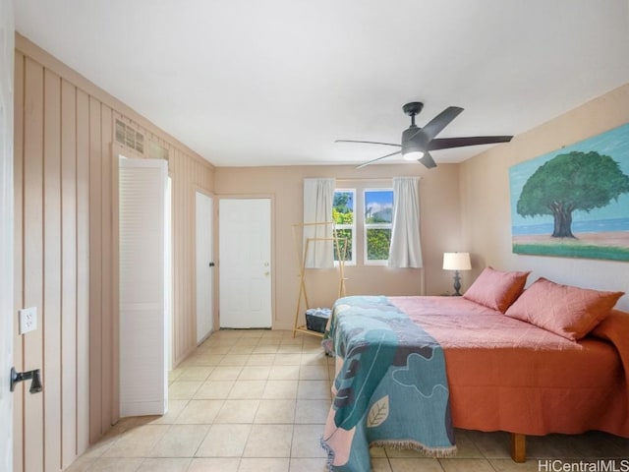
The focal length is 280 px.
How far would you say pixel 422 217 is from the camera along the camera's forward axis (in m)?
4.29

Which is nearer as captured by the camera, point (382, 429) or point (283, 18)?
point (283, 18)

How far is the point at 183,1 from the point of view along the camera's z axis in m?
1.34

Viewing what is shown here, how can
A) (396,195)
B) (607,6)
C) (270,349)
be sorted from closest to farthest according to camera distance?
1. (607,6)
2. (270,349)
3. (396,195)

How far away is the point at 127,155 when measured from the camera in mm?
2408

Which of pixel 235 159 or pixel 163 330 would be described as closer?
pixel 163 330

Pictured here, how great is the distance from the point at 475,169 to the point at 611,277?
2.14 meters

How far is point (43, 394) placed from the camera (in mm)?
1623

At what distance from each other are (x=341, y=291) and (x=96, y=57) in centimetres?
363

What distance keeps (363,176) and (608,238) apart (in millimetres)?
2795

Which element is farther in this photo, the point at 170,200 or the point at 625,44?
the point at 170,200

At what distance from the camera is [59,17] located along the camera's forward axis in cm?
142

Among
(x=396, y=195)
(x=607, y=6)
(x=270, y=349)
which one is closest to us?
(x=607, y=6)

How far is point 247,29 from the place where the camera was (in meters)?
1.52

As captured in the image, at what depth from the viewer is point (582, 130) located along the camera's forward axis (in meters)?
2.42

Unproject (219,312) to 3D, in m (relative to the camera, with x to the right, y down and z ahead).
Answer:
(-1.48, 1.19, 4.36)

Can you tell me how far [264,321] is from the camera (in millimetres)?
4344

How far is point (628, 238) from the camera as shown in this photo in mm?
2064

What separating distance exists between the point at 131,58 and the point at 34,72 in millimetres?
510

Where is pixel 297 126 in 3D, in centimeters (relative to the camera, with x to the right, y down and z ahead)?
(-17, -111, 284)

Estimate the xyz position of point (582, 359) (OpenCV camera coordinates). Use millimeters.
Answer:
(1629, 750, 1702)

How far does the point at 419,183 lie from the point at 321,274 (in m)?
2.05

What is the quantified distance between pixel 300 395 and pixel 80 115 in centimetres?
277
